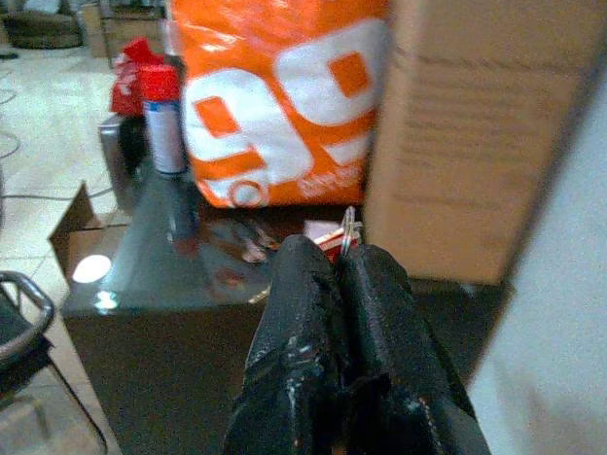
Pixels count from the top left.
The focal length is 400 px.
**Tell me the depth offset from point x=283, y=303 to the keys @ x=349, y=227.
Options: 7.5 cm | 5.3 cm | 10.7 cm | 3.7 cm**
3.7 cm

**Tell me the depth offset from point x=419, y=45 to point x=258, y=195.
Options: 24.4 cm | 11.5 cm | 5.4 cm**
24.4 cm

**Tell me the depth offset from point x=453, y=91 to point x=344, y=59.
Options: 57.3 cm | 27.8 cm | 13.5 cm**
13.5 cm

